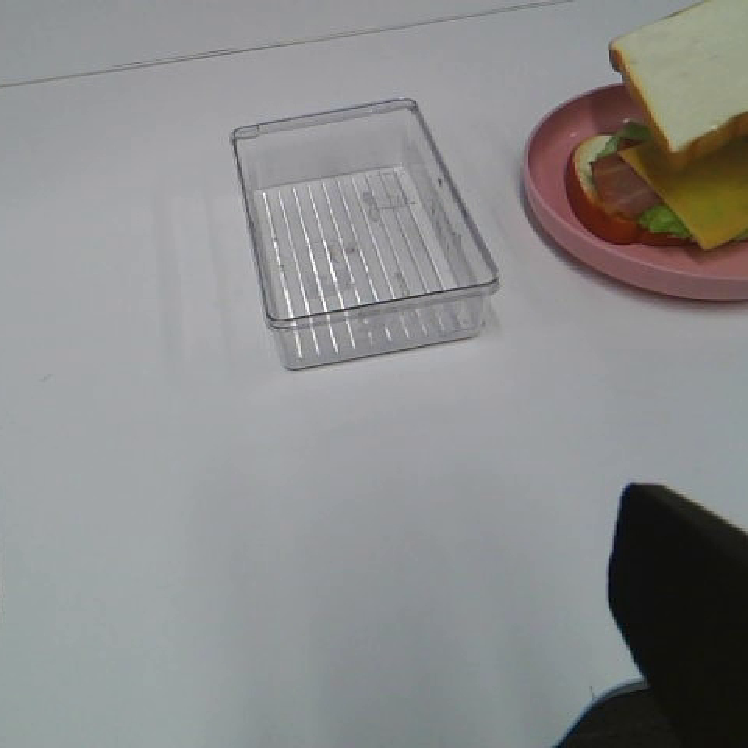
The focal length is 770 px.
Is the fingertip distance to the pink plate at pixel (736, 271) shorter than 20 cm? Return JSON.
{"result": false}
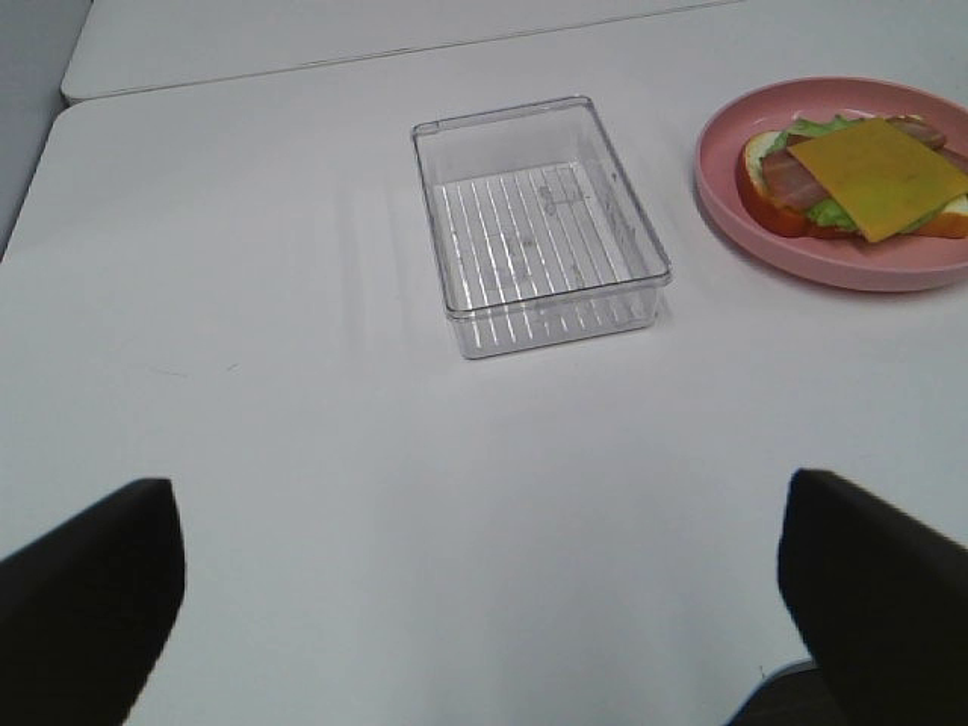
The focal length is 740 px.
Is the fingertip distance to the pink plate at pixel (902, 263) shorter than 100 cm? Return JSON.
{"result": true}
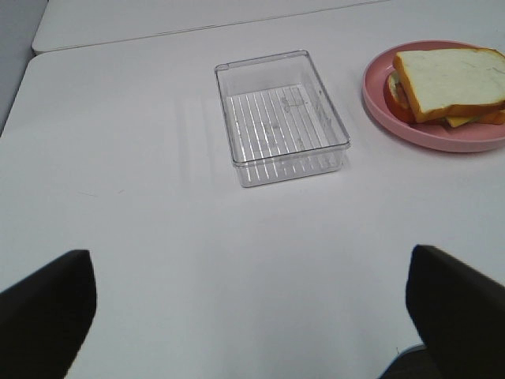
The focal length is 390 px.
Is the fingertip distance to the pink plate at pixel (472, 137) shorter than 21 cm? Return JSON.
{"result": false}
